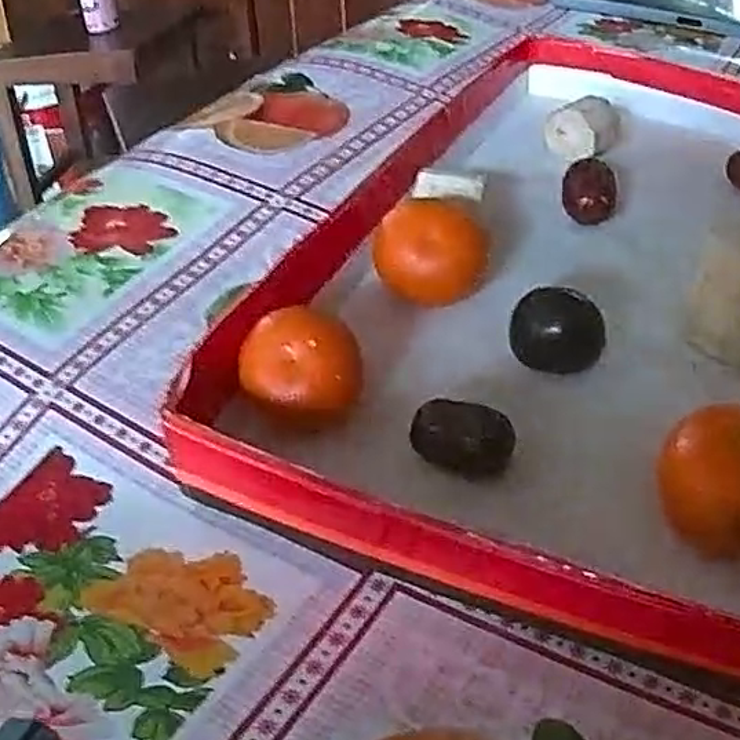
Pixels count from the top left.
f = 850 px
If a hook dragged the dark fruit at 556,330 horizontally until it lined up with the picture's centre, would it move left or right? left
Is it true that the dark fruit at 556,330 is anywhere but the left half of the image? yes
